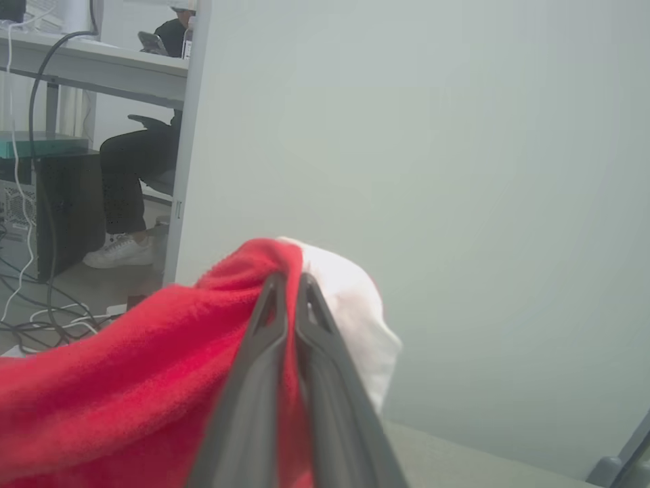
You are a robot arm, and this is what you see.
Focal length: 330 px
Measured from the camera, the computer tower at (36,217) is 98.4cm away.
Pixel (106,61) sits 62.0cm from the camera.
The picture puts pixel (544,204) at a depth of 55.1cm.
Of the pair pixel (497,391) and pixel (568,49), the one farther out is pixel (497,391).
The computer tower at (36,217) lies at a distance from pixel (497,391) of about 134.8cm.
